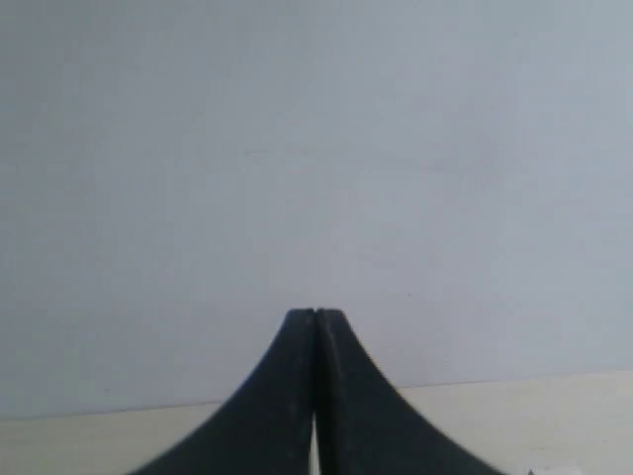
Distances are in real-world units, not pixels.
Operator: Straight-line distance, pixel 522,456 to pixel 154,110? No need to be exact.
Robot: Approx. 65 cm.
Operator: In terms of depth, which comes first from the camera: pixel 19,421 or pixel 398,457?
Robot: Pixel 398,457.
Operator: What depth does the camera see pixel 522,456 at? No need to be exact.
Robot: Approx. 67 cm.
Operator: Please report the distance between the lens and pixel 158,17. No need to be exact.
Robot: Approx. 50 cm.
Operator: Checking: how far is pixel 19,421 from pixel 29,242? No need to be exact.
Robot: Approx. 24 cm.
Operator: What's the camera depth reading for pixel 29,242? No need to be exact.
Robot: Approx. 55 cm.
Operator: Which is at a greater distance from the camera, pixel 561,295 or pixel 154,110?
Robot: Pixel 561,295.
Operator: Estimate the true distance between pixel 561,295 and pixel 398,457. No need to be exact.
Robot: Approx. 78 cm.
